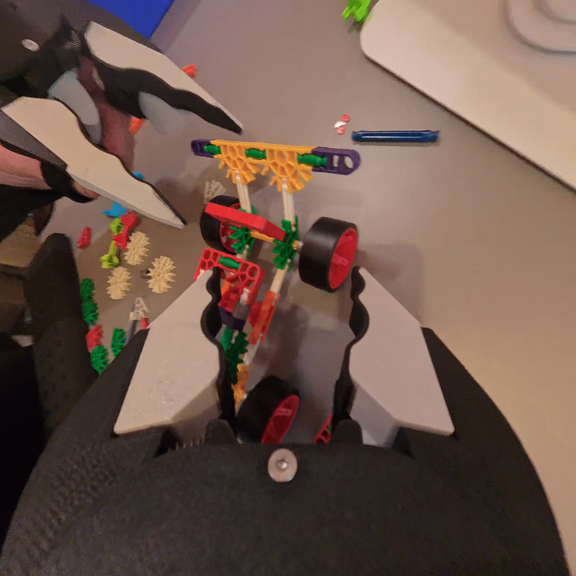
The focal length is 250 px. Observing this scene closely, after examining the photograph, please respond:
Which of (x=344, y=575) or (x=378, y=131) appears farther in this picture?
(x=378, y=131)

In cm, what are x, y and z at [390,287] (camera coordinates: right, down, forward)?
(6.4, 0.0, 15.8)

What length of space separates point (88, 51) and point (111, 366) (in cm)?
21.2

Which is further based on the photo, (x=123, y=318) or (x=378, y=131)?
(x=123, y=318)

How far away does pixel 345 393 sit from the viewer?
0.074 metres

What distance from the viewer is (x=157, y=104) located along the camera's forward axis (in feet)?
0.616

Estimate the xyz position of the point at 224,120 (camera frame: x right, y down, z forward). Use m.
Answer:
(-0.046, -0.123, 0.184)

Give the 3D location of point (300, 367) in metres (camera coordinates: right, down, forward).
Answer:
(0.009, 0.056, 0.177)

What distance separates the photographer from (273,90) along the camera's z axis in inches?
8.95

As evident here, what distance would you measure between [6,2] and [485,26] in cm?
27.2

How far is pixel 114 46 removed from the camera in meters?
0.159

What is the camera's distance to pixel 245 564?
3.7cm

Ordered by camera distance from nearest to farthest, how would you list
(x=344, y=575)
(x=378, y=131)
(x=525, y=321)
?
(x=344, y=575) → (x=525, y=321) → (x=378, y=131)

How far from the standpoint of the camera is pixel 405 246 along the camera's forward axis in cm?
15.7

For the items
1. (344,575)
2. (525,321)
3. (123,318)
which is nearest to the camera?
(344,575)

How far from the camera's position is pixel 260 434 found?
0.448 feet

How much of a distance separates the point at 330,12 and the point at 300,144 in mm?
114

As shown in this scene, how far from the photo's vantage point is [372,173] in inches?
6.85

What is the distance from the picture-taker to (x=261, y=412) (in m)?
0.141

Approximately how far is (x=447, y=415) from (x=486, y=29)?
219 mm

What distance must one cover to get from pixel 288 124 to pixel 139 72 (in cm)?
10.8

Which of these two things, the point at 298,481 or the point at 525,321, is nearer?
the point at 298,481

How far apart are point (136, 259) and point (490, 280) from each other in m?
0.311
